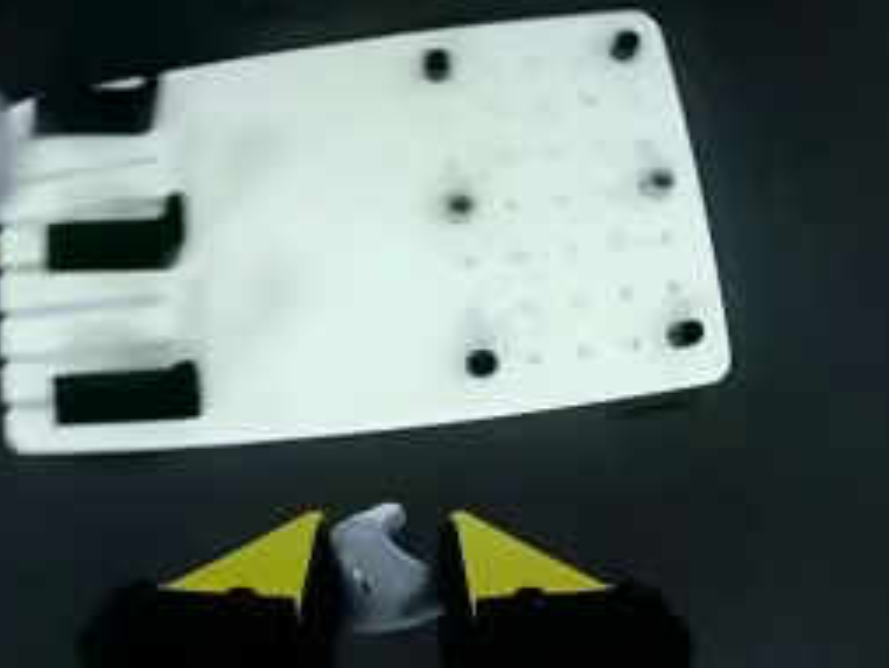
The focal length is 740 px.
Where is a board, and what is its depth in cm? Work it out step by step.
Location: (365, 229)
Opposite edges: (322, 48), (374, 432)
Size in the image = √((374 - 322)² + (432 - 48)²) = 388 px
True size ≈ 15.8 cm
Distance = focal length × true size / size in the image = 740 × 15.8 / 388 = 30.1 cm
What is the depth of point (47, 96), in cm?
27.8
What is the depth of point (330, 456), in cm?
27.7
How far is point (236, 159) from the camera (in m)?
0.294
